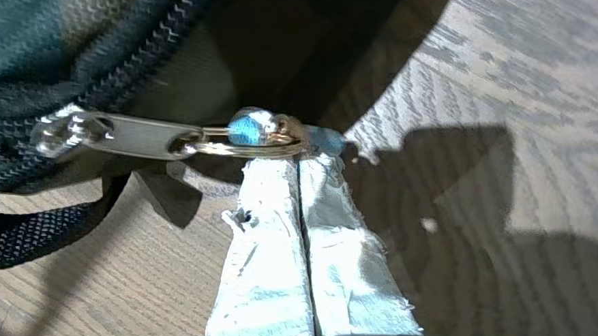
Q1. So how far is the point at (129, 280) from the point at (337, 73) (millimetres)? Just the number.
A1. 187

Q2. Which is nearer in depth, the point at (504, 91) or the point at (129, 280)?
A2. point at (504, 91)

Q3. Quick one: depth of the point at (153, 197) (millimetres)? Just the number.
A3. 275

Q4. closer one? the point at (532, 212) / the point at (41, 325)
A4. point at (532, 212)

